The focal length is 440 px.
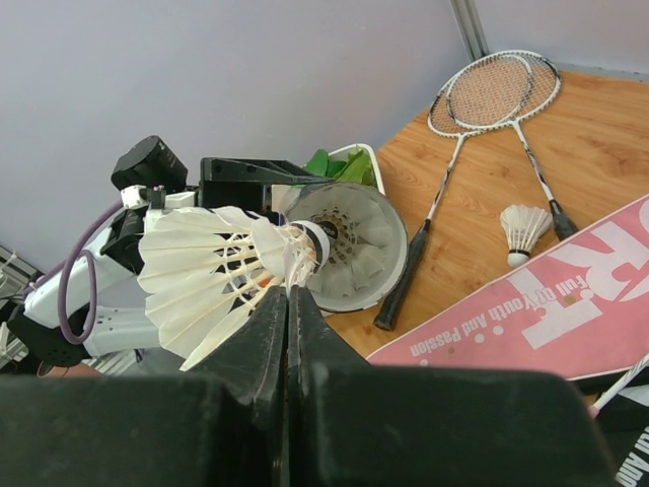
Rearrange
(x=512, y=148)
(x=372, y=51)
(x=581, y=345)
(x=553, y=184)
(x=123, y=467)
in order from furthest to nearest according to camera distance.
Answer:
(x=372, y=51) > (x=512, y=148) > (x=553, y=184) > (x=581, y=345) > (x=123, y=467)

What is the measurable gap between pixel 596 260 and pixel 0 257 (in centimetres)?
93.1

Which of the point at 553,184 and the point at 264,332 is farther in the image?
the point at 553,184

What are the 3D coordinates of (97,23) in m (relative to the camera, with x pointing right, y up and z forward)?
(-0.364, 0.354, 0.665)

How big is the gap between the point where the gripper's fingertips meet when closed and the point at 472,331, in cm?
47.6

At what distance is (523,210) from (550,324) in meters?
0.170

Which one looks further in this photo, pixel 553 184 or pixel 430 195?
pixel 430 195

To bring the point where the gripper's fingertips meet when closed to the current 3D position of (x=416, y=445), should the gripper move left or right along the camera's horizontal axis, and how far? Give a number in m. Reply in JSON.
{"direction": "right", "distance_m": 0.025}

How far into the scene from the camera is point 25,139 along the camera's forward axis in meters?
0.688

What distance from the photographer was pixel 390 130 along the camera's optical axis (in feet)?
3.352

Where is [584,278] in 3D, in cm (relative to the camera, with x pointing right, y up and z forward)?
(30.7, -4.1, 53.9)

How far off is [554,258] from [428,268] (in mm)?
184

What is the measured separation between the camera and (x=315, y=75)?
877mm

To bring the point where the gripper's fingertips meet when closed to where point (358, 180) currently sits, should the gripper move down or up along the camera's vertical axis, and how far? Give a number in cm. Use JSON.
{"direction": "up", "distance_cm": 13.6}

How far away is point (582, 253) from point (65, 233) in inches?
33.12

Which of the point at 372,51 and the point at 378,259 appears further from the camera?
the point at 372,51

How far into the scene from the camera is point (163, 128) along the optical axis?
784 millimetres

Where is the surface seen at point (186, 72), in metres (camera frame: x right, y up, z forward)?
(-0.249, 0.307, 0.760)

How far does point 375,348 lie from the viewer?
0.660 m

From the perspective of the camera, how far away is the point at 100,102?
28.25 inches

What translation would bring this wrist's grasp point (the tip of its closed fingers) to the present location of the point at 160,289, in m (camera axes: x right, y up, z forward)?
(-0.046, -0.001, 0.019)

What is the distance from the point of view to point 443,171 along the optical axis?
2.701 feet

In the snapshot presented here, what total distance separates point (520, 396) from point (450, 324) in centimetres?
58.4

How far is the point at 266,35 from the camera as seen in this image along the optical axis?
0.795 metres

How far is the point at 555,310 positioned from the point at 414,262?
0.226 metres

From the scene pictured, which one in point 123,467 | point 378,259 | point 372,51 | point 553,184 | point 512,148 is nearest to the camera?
point 123,467

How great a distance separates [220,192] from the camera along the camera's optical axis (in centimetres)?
42.0
